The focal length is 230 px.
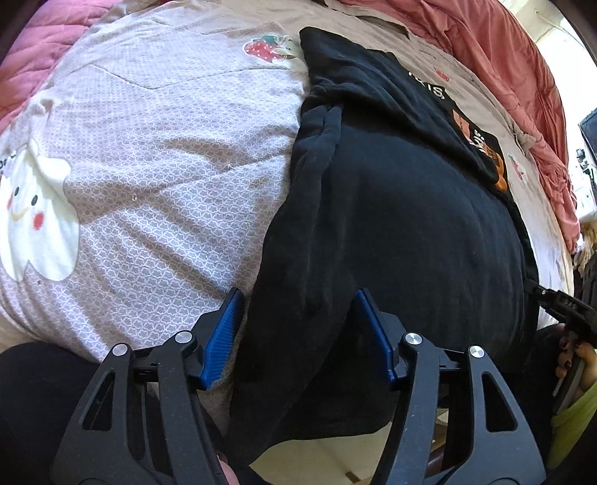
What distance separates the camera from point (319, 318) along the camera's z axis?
3.91 inches

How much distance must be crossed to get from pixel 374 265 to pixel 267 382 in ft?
0.264

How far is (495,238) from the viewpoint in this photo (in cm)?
18.7

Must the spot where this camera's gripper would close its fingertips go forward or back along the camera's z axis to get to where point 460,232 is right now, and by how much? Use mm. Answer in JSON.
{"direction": "forward", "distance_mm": 29}

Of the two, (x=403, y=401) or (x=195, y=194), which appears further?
(x=195, y=194)

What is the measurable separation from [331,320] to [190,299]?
6.7cm

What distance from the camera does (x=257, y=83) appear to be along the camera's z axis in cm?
16.3

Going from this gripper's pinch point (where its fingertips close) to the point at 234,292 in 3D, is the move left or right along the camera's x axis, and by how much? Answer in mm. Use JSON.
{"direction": "left", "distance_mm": 29}

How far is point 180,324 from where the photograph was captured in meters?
0.092

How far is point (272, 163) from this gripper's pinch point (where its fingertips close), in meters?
0.082

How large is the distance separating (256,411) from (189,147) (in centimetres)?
14.7

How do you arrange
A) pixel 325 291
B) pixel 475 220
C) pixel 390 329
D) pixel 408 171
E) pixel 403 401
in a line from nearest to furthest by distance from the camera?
pixel 403 401, pixel 390 329, pixel 325 291, pixel 408 171, pixel 475 220

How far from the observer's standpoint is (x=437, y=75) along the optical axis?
1.050 feet

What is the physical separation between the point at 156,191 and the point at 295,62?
0.653 feet

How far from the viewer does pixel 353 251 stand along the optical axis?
117mm

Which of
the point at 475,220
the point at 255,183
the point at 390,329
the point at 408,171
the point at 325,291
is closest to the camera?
the point at 390,329

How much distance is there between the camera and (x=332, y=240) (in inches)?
4.46

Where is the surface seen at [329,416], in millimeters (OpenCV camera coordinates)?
(18, 103, 103)

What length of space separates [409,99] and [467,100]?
35.7cm

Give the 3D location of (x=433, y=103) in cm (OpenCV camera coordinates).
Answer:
(17.9, -17.7, 22.6)

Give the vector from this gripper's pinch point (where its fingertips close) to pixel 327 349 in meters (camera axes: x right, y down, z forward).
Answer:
(0.015, 0.019, -0.029)

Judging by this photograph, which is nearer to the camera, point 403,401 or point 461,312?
point 403,401

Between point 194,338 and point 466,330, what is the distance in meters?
0.190

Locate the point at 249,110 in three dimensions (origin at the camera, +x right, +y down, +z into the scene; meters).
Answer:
(-0.035, -0.090, 0.143)

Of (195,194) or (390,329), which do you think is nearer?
(390,329)

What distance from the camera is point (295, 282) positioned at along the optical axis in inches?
3.84

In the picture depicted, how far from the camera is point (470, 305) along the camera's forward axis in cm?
14.3
